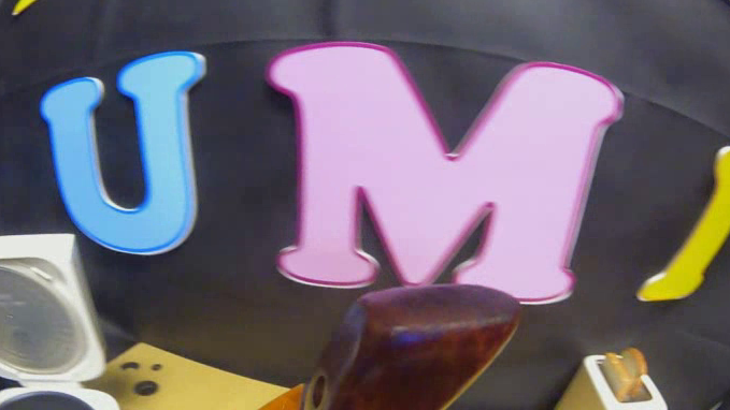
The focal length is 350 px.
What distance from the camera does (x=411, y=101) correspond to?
31.3 cm

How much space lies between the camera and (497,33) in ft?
0.931

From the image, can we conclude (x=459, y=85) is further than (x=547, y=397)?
No

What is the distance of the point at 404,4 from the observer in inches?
11.16

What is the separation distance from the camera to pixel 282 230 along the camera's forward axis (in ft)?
1.237

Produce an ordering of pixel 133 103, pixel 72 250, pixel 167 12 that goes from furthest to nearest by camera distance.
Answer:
pixel 133 103
pixel 167 12
pixel 72 250

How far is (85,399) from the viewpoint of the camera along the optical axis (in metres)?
0.235

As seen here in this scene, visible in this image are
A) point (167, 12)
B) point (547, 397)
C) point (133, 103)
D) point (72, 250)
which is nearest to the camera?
point (72, 250)

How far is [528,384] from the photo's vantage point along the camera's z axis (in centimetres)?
45.0

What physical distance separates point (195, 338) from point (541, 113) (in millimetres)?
615

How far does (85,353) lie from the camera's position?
0.272 meters

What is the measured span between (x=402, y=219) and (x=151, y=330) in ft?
1.654

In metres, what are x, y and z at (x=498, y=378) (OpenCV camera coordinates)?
(0.219, 0.298, 0.452)

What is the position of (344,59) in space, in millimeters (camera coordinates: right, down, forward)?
(-15, -158, 303)

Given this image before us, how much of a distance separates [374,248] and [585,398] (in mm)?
476

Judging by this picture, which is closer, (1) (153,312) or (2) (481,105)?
(2) (481,105)

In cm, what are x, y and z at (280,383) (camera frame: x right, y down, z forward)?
(-14.5, 36.0, 52.7)

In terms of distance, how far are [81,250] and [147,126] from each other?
0.279 m

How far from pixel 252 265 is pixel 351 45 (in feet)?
1.001

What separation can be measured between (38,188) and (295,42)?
1.525ft

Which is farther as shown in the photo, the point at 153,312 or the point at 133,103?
the point at 153,312

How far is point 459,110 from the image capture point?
1.025 feet

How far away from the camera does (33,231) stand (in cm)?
39.3
